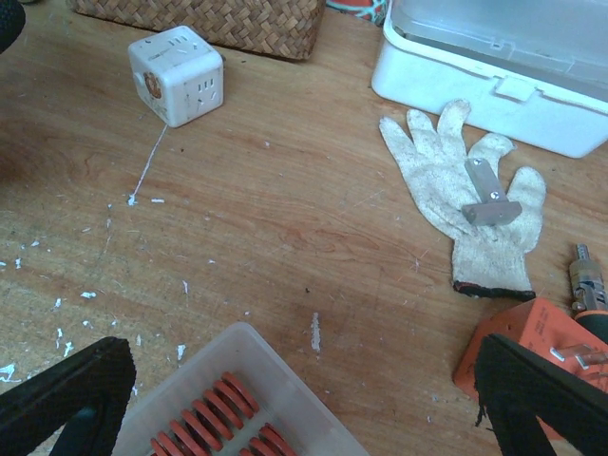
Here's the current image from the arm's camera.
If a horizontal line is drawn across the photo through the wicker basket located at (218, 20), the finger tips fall below it.
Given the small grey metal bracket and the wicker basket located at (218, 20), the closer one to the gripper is the small grey metal bracket.
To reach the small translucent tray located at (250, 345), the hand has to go left.
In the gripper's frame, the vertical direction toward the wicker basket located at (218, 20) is up.
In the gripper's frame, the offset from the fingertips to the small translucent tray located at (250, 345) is 2.8cm to the left, 6.4cm down and 6.7cm forward.
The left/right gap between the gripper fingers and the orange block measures 14.2cm to the right.
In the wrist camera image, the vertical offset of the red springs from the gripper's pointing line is 11.4cm down.
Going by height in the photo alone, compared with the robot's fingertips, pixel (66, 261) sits higher.
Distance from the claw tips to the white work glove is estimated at 29.2cm.
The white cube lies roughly 27.1cm from the fingertips.
